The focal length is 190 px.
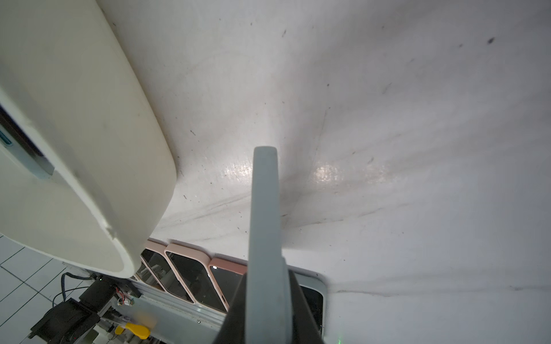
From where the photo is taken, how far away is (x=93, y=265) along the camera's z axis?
0.549 ft

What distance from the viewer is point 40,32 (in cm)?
8.3

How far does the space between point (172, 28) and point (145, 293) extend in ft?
1.95

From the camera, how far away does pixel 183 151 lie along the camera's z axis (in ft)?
0.55

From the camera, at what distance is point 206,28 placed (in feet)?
0.36

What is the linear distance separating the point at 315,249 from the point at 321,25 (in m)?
0.16

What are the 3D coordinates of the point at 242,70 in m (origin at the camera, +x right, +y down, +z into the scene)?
(-0.015, -0.057, 0.115)

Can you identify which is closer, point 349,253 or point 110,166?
point 110,166

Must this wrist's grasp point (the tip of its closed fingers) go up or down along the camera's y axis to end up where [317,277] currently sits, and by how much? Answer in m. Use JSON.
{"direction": "down", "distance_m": 0.052}

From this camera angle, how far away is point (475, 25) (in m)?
0.08

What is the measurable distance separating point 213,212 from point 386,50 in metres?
0.18

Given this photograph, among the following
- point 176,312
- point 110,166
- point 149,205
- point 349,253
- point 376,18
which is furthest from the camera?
point 176,312

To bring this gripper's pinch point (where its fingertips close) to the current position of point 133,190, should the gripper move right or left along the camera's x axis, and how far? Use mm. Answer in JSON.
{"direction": "left", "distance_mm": 85}

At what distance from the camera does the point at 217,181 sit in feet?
0.57

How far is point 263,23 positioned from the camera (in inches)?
3.90

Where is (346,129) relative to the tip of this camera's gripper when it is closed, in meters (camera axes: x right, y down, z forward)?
(0.045, -0.074, 0.018)

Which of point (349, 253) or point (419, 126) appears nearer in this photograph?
point (419, 126)

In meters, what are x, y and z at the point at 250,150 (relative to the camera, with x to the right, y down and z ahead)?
(-0.014, -0.015, 0.144)

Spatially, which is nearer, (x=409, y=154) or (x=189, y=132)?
(x=409, y=154)

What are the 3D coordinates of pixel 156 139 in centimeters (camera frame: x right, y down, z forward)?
(-8.5, -2.3, 14.7)

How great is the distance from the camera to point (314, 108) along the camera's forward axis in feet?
0.37

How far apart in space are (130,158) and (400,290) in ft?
0.77

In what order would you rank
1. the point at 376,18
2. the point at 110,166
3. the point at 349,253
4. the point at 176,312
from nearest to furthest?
1. the point at 376,18
2. the point at 110,166
3. the point at 349,253
4. the point at 176,312

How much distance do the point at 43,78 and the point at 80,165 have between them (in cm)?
3.6

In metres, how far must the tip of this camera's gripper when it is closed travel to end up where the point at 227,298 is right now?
0.24

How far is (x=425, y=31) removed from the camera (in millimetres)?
82

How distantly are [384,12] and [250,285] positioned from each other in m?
0.11
